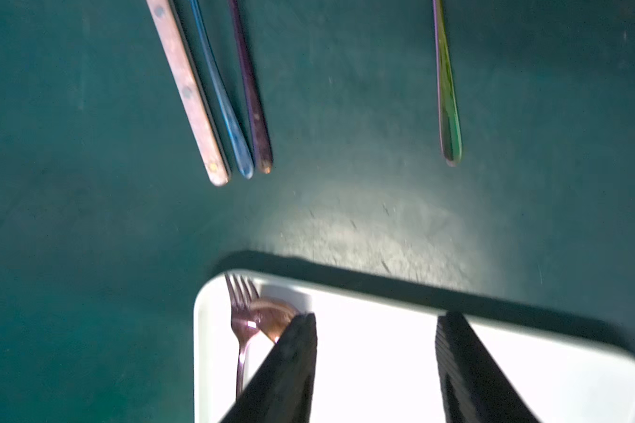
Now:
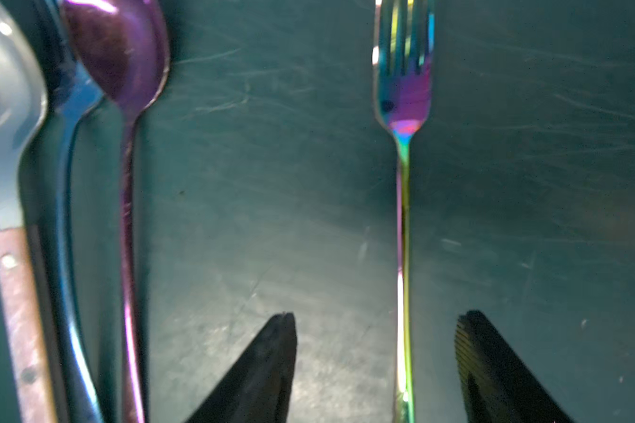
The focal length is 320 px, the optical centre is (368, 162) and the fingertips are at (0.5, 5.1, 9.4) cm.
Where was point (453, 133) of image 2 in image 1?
out of view
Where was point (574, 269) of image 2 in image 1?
out of view
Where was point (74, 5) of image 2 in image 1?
out of view
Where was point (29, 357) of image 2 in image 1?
[184, 80]
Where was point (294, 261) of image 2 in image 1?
out of view
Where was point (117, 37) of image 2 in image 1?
out of view
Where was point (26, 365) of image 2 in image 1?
[184, 85]
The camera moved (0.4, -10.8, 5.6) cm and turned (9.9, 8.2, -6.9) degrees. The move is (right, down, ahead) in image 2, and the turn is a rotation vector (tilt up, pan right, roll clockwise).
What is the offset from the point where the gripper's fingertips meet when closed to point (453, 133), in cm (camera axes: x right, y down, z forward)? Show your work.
Match in image 1: out of view, so can't triangulate
Depth ≈ 14.3 cm
Right of the camera = (x − centre x) × depth / focal length = (453 − 368) × 14.3 / 320 = 3.8 cm
Down from the camera = (y − centre y) × depth / focal length = (133 − 162) × 14.3 / 320 = -1.3 cm
From the fingertips = (right, down, depth) − fingertips = (3.8, -1.3, 14.3) − (0.5, 5.1, 9.4) = (3.3, -6.4, 4.9) cm
Between the fingers? no
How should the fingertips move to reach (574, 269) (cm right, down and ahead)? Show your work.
Match in image 1: out of view, so can't triangulate
Depth ≈ 14.4 cm
Right of the camera ≈ 9.3 cm
Down from the camera ≈ 4.5 cm
From the fingertips = (right, down, depth) − fingertips = (9.3, 4.5, 14.4) − (0.5, 5.1, 9.4) = (8.8, -0.6, 5.0) cm
Between the fingers? no
